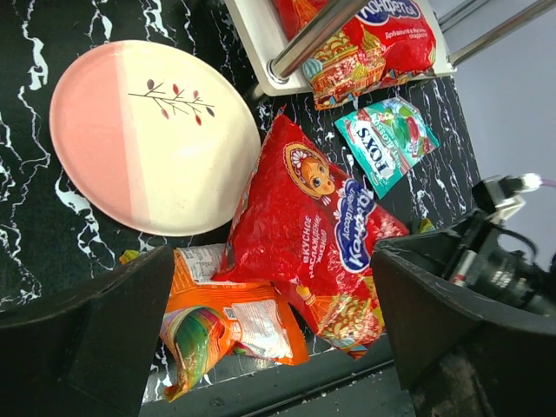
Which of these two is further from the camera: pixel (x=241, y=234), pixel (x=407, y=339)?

pixel (x=241, y=234)

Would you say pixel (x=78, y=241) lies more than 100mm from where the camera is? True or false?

true

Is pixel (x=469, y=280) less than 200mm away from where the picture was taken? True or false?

false

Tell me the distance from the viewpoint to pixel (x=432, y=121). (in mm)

689mm

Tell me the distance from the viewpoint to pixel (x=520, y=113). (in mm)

735mm

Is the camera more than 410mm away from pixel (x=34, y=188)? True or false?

false

